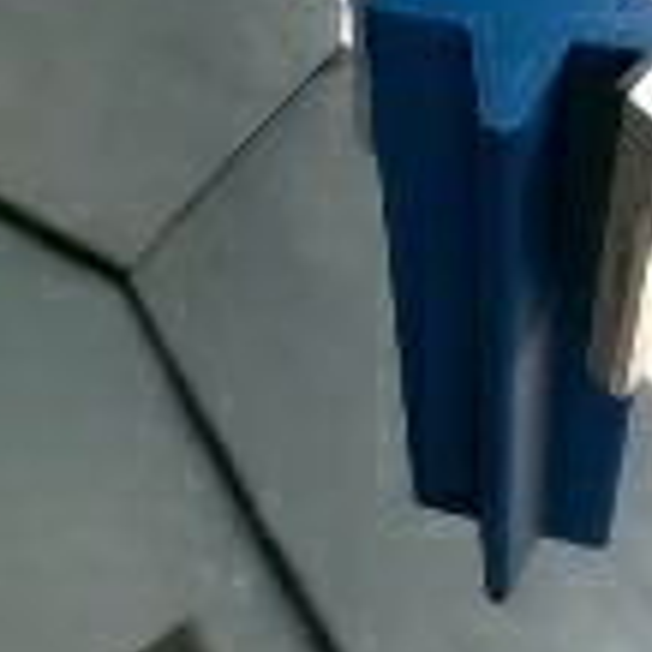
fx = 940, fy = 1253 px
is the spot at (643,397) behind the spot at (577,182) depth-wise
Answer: yes
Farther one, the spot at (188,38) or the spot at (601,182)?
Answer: the spot at (188,38)
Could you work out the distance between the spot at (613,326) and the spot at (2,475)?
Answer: about 0.247 m
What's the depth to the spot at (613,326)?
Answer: about 0.114 m
